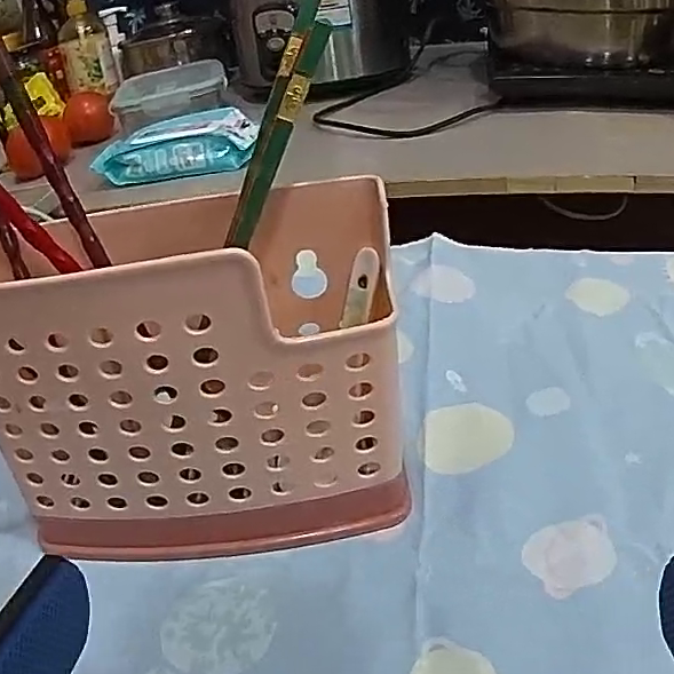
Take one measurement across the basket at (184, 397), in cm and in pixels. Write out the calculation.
Actual span ~ 15.8 cm
Edges: (153, 204), (201, 556)
Span in the image = sqrt((201 - 153)**2 + (556 - 204)**2) = 355 px
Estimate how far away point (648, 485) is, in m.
0.319
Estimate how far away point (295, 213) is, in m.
0.296
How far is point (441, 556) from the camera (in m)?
0.300
